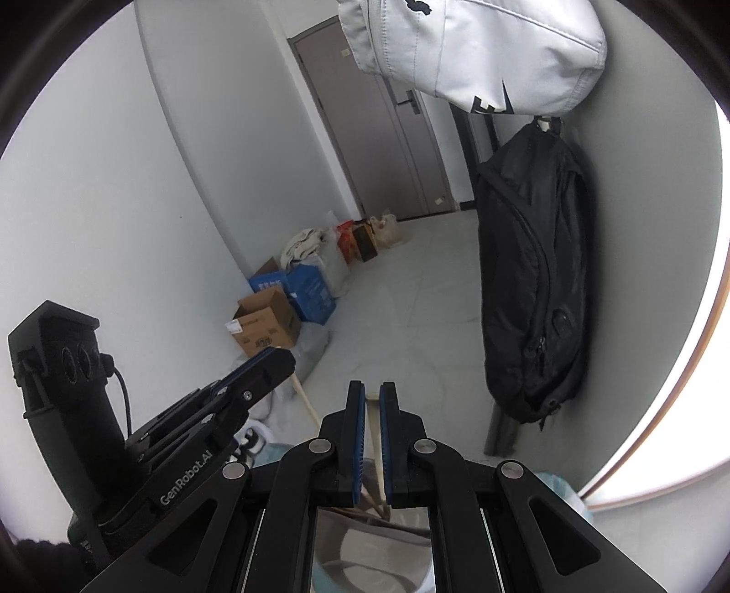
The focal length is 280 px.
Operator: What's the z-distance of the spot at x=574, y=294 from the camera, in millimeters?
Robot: Close to 255 millimeters.
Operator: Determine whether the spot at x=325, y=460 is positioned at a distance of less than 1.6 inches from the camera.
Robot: No.
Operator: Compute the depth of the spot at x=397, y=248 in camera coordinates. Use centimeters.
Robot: Approximately 190.3 centimeters.
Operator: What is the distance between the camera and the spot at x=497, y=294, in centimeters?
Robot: Roughly 30.4 centimeters.
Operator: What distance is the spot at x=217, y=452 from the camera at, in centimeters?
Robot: I'd estimate 9.6 centimeters.
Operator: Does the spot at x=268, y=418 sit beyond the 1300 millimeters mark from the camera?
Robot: No.
